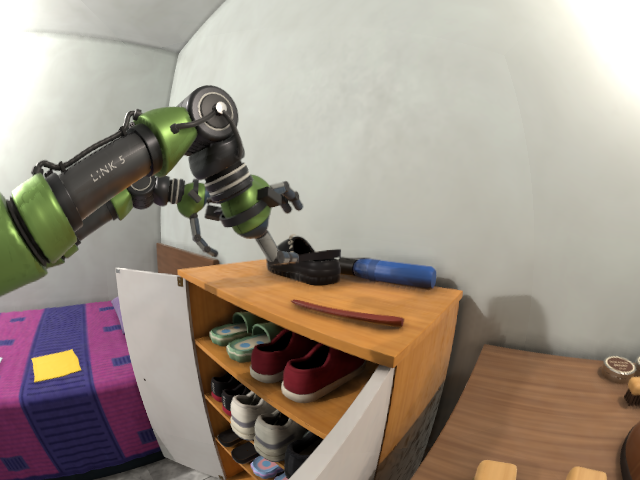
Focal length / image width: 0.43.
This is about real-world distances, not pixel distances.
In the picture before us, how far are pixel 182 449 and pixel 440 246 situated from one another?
46.89 inches

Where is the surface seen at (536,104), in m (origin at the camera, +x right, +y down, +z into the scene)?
(0.450, -0.282, 0.391)

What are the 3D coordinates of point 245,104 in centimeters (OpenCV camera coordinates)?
(-32.4, -59.0, 105.7)

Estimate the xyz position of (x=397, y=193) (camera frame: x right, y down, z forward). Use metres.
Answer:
(0.188, -0.113, 0.636)

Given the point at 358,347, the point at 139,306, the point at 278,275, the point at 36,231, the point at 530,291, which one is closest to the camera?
the point at 36,231

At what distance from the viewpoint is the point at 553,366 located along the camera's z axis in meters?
0.343

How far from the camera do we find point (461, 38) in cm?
47.1

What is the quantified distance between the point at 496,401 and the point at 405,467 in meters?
0.315

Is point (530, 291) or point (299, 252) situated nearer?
point (530, 291)

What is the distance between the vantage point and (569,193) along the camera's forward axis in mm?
370

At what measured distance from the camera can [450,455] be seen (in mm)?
218

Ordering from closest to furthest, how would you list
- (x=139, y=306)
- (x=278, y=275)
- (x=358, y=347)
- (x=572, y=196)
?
1. (x=358, y=347)
2. (x=572, y=196)
3. (x=278, y=275)
4. (x=139, y=306)

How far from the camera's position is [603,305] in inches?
12.57

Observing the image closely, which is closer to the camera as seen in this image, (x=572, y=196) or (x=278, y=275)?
(x=572, y=196)

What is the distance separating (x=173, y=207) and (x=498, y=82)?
1.896 meters

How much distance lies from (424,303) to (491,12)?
2.312ft

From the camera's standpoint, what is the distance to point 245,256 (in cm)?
108.7

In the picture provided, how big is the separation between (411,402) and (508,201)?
0.425 metres

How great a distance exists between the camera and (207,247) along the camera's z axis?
582 millimetres

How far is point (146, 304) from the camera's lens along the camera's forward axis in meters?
0.720

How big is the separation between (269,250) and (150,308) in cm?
60.1

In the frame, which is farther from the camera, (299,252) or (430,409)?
(299,252)

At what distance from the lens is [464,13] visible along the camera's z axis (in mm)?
448
